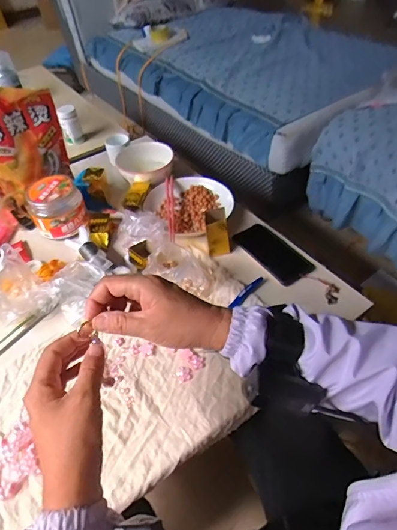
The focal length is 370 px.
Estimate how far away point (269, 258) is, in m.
0.723
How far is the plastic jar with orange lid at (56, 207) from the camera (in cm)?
77.0
